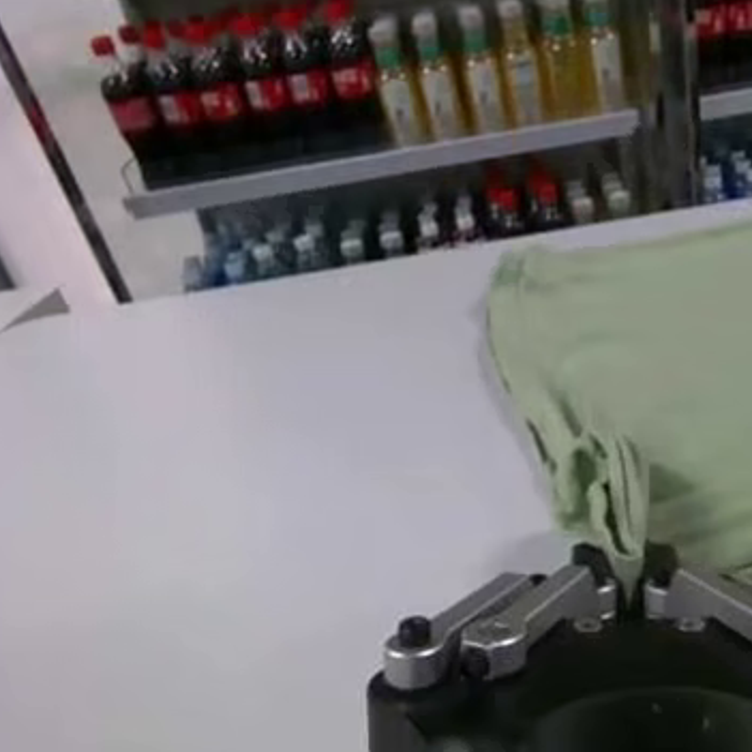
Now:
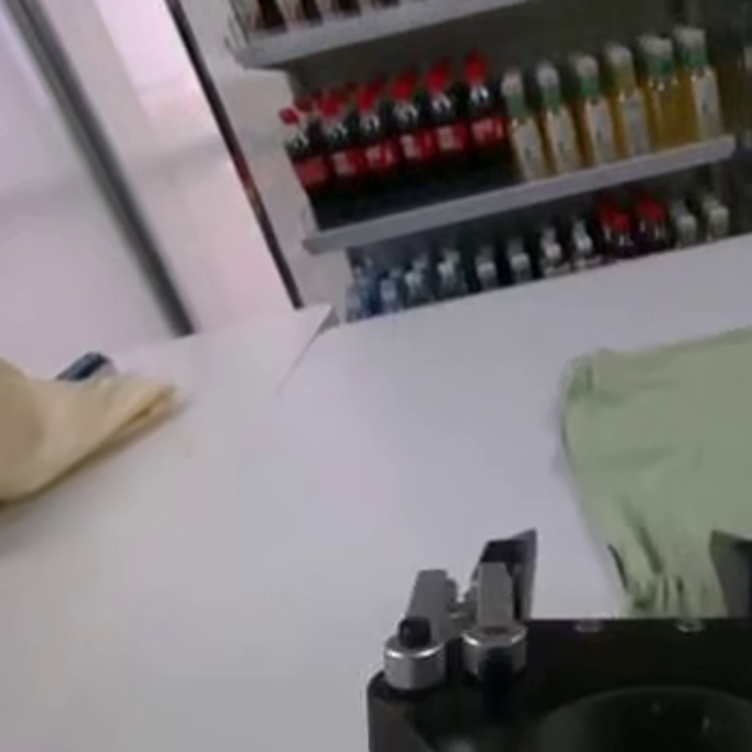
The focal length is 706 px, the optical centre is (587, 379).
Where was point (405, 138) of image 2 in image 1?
[251, 84]
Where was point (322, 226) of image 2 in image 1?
[149, 183]
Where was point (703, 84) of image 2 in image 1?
[604, 47]
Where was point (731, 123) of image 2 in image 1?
[635, 95]
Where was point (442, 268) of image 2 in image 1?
[299, 242]
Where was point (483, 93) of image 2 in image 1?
[346, 37]
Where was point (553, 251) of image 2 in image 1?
[430, 230]
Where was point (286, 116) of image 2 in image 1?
[99, 47]
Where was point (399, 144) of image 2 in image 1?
[243, 91]
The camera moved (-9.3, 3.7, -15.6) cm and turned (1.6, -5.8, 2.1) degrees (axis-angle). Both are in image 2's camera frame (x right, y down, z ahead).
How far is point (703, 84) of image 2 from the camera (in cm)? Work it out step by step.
In image 1: (604, 47)
Lens distortion: small
Without the rotation = (604, 47) rotated by (-1.6, 5.8, -2.1) degrees = (663, 67)
Parallax in x = 663 - 703 = -40 px
Pixels from centre = 663 - 587 = 76 px
Depth = (focal length * move right - pixels from centre * move ahead) / parallax = (706 * (-9.3) - 76 * (-15.6)) / (-40) = (-6565.8 - (-1185.6)) / (-40) = -5380.2 / (-40) = 134.5 cm
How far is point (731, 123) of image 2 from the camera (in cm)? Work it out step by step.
In image 1: (635, 95)
Lens distortion: small
Without the rotation = (635, 95) rotated by (-1.6, 5.8, -2.1) degrees = (696, 112)
Parallax in x = 696 - 731 = -35 px
Pixels from centre = 696 - 587 = 109 px
Depth = (focal length * move right - pixels from centre * move ahead) / parallax = (706 * (-9.3) - 109 * (-15.6)) / (-35) = (-6565.8 - (-1700.4)) / (-35) = -4865.4 / (-35) = 139.0 cm
